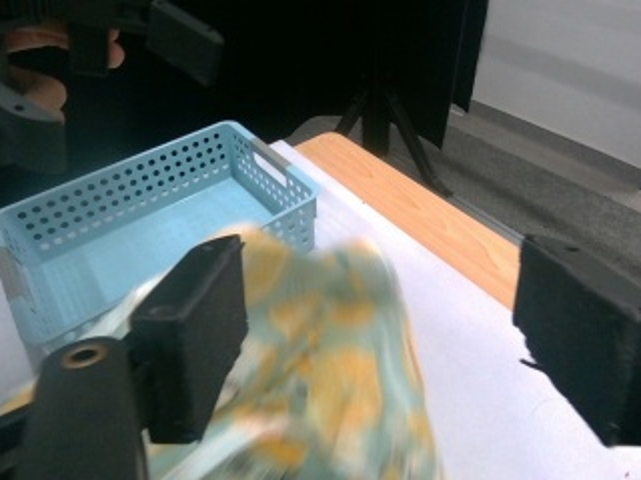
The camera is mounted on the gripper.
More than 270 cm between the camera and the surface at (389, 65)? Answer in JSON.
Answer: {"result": false}
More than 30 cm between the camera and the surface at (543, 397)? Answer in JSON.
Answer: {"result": true}
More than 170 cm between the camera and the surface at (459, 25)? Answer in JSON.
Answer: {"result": false}
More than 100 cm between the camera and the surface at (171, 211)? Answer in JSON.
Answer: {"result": false}
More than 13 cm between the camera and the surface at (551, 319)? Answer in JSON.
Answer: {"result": false}
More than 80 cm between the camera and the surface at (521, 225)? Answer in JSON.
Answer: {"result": true}
